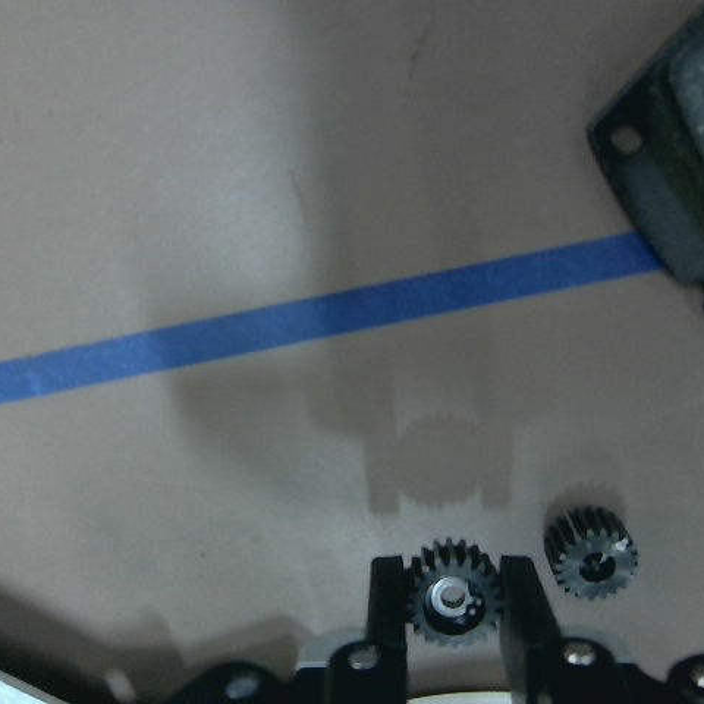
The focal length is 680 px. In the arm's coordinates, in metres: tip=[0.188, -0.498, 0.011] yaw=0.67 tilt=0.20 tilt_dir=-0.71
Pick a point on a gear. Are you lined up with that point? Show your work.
Gear: pixel (591, 553)
Where the gripper would land: (451, 598)
Error right in the image ≈ 0.037 m
Error up in the image ≈ 0.002 m
Image right, in the arm's axes = (cos(yaw), sin(yaw)) = (cos(0.67), sin(0.67)) = (0.784, 0.621)
Image up, in the arm's axes = (-sin(yaw), cos(yaw)) = (-0.621, 0.784)
Move = error right × image right + error up × image up = 0.037 × (0.784, 0.621) + 0.002 × (-0.621, 0.784) = (0.028, 0.025) m
Goal = tip + move = (0.188, -0.498) + (0.028, 0.025) = (0.216, -0.473) m
Distance to move = √(0.028² + 0.025²) = 0.038 m
Lined up (within 0.02 m)? 0.038 ≥ 0.02, so no
